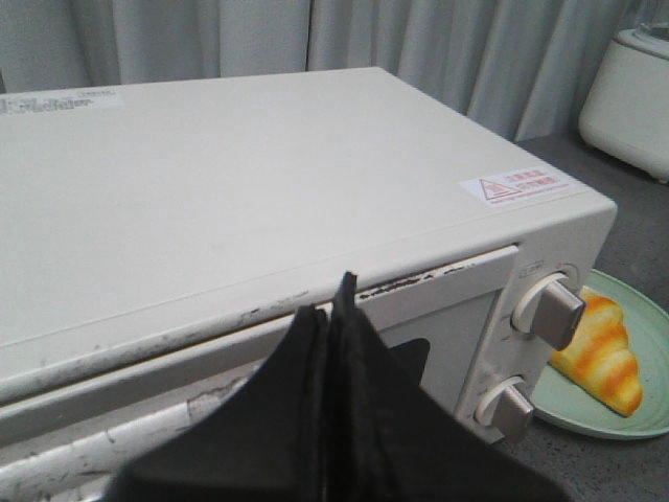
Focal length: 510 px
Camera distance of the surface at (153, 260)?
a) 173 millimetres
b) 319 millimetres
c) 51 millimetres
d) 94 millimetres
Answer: a
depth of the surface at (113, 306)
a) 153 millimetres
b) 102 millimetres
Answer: a
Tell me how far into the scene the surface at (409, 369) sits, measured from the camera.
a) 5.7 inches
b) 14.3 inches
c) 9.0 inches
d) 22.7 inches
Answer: c
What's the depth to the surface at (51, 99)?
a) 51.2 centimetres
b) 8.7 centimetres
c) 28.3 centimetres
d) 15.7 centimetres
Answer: c
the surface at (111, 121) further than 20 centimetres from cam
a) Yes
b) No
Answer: a
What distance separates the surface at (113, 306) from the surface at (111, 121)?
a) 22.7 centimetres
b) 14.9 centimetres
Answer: b
